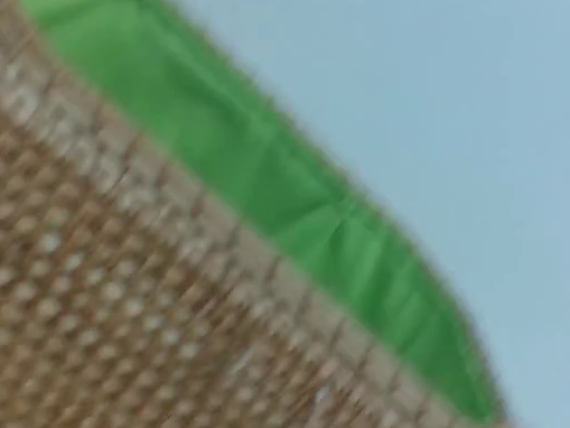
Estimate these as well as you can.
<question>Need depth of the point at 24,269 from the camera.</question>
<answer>Approx. 272 mm</answer>
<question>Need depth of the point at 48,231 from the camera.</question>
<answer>Approx. 268 mm</answer>
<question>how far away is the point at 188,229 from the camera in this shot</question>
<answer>Approx. 279 mm</answer>
